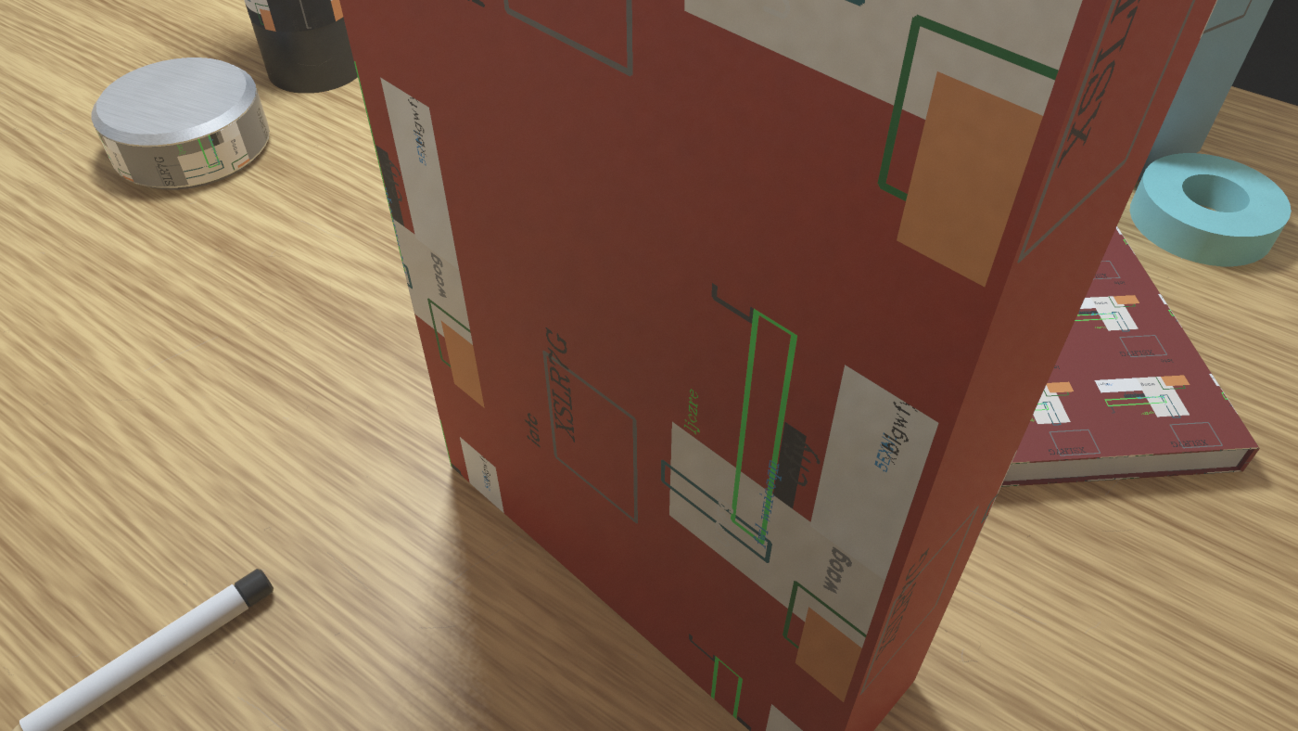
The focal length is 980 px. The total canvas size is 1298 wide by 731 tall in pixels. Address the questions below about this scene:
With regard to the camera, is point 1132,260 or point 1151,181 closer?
point 1132,260

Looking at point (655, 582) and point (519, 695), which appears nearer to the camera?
point (655, 582)

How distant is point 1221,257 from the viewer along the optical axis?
483 mm

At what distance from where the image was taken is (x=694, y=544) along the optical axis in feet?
0.914

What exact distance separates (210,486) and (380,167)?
177mm

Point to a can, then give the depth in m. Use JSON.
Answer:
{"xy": [181, 122], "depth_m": 0.510}

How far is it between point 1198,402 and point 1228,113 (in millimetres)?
269

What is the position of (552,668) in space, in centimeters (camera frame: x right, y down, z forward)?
(-3.4, 10.6, 34.1)

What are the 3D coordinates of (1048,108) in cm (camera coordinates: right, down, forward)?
(5.4, -3.5, 13.1)

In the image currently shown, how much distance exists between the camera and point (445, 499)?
390 millimetres

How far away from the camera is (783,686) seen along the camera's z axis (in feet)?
0.944

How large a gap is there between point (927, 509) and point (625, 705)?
171 mm

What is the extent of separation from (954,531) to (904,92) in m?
0.127

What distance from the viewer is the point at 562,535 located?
13.83 inches

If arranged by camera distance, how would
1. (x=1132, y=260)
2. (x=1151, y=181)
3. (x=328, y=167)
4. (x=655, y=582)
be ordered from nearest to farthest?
(x=655, y=582)
(x=1132, y=260)
(x=1151, y=181)
(x=328, y=167)

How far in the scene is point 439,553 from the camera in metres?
0.373

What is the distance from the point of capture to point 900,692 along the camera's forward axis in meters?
0.325

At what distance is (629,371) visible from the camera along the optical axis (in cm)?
25.2
